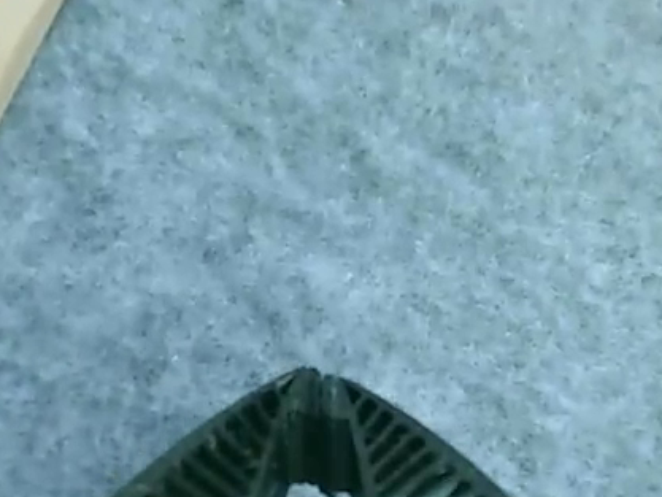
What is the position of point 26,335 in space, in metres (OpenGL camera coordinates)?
(-0.058, -0.017, -0.139)

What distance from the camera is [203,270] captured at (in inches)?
5.82

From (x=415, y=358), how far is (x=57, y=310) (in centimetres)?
7.2

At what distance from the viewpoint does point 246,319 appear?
14.6 cm

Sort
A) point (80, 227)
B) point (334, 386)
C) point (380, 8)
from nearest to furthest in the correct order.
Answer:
point (334, 386) → point (80, 227) → point (380, 8)

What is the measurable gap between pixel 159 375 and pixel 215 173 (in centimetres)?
4.4

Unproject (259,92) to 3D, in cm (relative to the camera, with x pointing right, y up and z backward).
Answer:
(-1.6, 3.5, -16.2)

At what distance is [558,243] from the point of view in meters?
0.163

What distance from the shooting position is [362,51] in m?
0.169

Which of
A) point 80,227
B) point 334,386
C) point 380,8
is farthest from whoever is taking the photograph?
point 380,8

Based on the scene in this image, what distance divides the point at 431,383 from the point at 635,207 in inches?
2.66

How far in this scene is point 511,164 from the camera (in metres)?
0.167

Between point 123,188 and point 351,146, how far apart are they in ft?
0.164

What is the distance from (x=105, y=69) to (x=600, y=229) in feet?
0.385

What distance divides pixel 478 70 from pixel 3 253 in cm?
11.2

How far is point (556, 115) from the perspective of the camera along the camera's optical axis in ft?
0.566

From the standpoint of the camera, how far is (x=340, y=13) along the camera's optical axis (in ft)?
0.560

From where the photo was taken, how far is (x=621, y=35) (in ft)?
0.598

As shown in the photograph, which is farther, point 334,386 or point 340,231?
point 340,231

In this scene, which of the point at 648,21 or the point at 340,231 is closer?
the point at 340,231

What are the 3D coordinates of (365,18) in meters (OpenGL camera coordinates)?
(0.008, 0.055, -0.172)

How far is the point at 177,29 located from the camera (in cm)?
16.3
